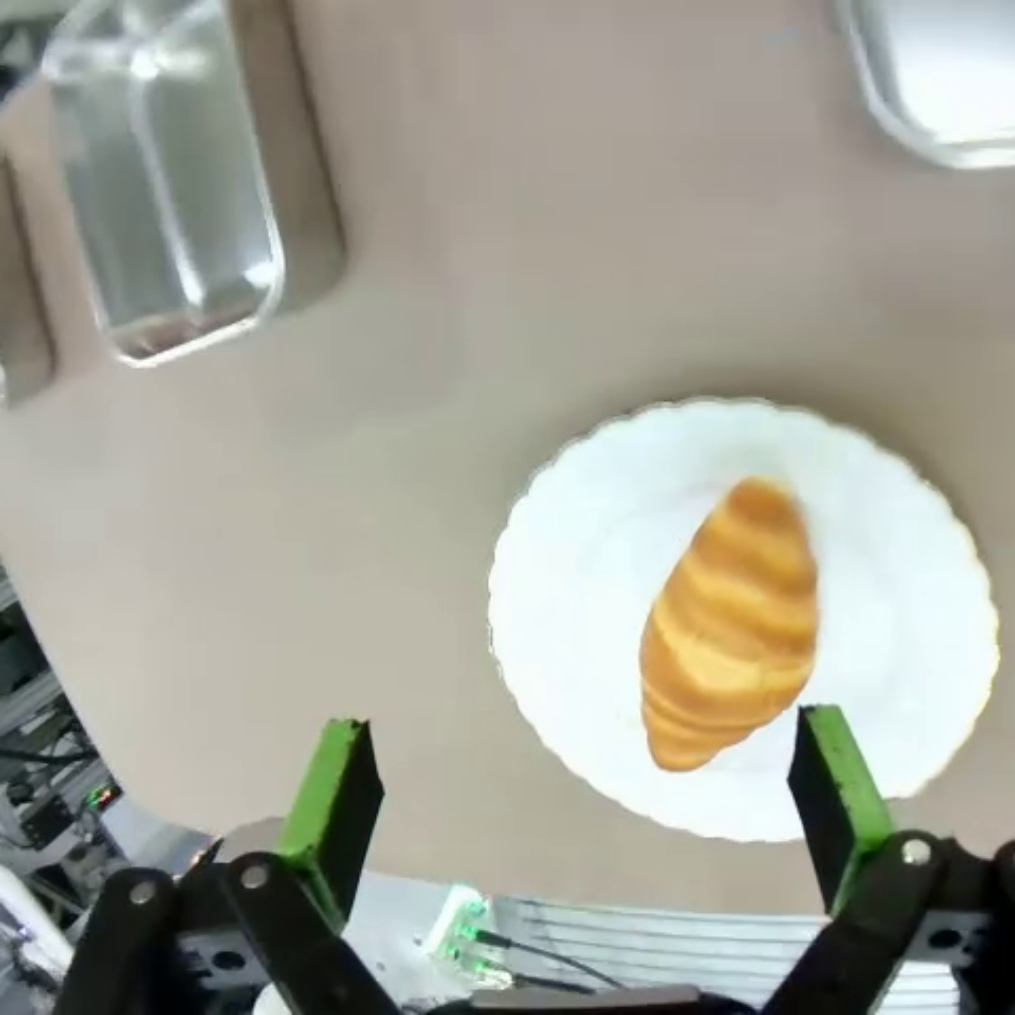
> How wide do my fingers need to spread to hold the bread near (x=730, y=618)?
Options: 0.099 metres | 0.067 metres | 0.145 metres | 0.046 metres
0.067 metres
> Distance of the bread near (x=730, y=618) from the lens?
Options: 0.140 metres | 0.273 metres
0.273 metres
